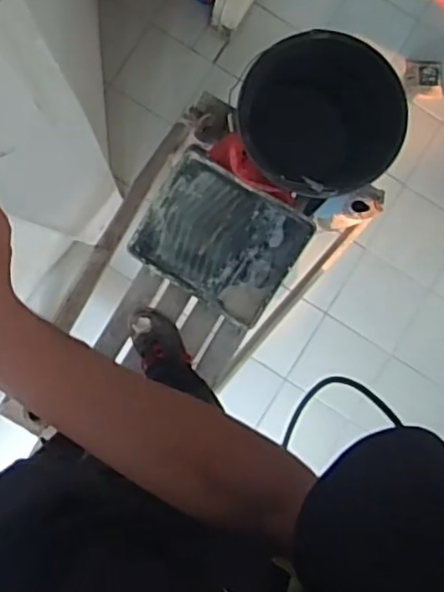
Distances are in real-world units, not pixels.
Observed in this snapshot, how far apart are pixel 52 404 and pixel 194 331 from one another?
1067 mm

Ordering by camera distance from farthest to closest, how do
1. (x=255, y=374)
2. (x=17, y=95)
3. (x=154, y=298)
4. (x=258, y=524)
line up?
1. (x=255, y=374)
2. (x=154, y=298)
3. (x=17, y=95)
4. (x=258, y=524)

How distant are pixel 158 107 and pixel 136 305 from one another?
1.157 m

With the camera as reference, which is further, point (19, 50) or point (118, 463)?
point (19, 50)

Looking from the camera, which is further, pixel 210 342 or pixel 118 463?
pixel 210 342

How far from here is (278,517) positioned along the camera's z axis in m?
0.440

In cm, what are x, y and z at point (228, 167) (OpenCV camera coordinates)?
(1.0, -28.5, 140.5)

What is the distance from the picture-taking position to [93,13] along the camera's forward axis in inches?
87.15

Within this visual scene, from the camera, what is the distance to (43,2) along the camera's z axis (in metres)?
1.691

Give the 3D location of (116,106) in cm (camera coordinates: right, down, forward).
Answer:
(-40.8, -72.5, 237.8)

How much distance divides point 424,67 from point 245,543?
2531 mm

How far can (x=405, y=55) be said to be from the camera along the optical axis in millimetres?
2569

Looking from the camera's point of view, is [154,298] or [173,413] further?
[154,298]

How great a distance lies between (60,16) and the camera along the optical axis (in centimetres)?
187.5

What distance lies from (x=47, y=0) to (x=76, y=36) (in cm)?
33.3

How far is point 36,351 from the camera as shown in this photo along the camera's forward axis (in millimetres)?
437

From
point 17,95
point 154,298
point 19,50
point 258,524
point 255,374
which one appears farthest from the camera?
point 255,374

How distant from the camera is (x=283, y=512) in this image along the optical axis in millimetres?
438

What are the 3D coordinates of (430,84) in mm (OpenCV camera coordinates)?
(818, -846, 2569)

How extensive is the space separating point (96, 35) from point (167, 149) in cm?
62.8

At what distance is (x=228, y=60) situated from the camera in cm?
238.4

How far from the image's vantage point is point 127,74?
236.6 centimetres

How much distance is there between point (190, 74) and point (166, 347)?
1.319m
